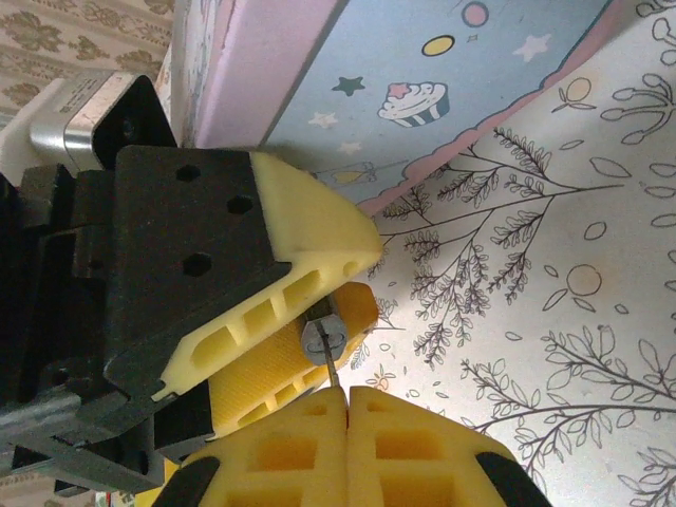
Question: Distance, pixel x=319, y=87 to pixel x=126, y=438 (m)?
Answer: 0.098

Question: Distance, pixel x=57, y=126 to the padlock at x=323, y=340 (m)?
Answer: 0.103

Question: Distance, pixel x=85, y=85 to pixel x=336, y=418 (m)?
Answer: 0.137

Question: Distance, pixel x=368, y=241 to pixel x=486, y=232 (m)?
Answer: 0.054

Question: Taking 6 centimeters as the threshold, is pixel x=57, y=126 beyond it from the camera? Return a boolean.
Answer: true

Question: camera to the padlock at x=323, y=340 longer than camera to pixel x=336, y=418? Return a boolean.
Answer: true

